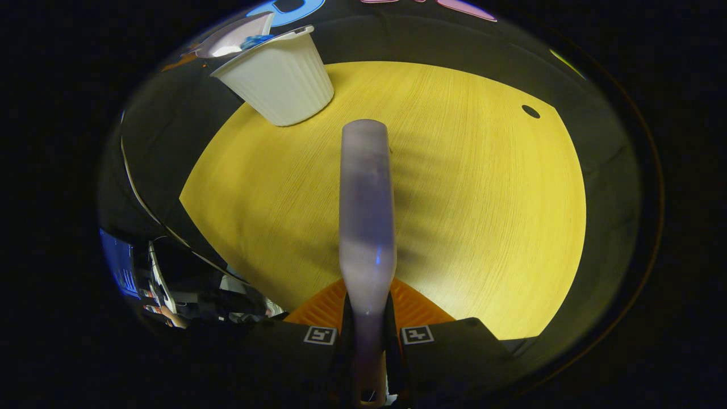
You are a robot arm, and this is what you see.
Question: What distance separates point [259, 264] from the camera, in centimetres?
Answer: 23.2

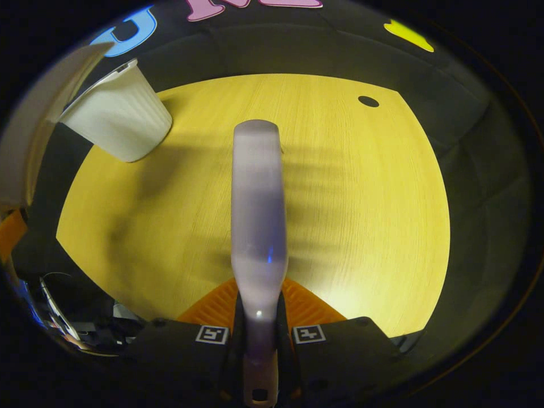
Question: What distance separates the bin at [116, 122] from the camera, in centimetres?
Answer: 19.1

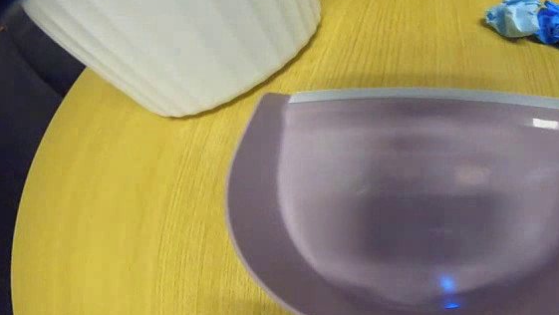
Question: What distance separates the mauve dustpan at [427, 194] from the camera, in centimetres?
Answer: 15.5

